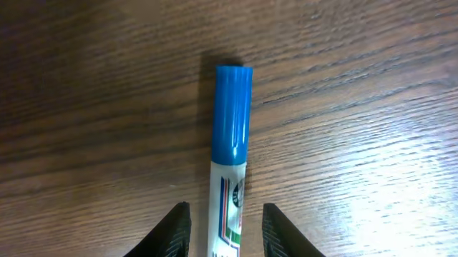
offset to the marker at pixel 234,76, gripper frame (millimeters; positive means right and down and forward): (3, -53, 15)
